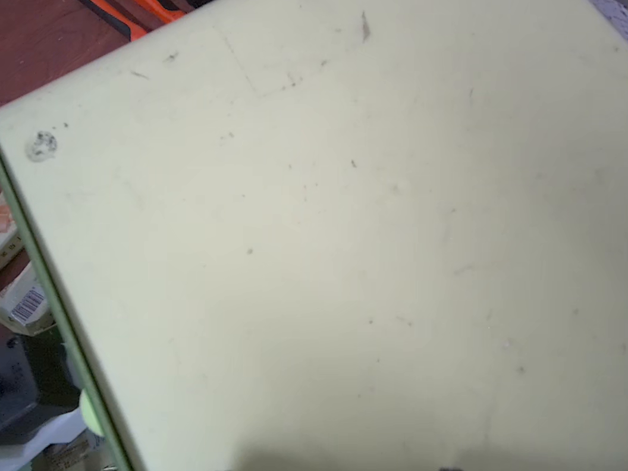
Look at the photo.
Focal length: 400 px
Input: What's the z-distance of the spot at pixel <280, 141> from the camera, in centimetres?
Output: 12.8cm
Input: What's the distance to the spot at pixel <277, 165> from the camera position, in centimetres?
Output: 12.6cm
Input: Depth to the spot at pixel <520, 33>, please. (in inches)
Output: 5.5in
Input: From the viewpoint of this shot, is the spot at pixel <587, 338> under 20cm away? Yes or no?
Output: yes
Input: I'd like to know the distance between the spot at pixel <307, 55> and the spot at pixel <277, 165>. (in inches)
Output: 1.5in
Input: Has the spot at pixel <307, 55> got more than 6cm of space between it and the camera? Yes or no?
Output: yes
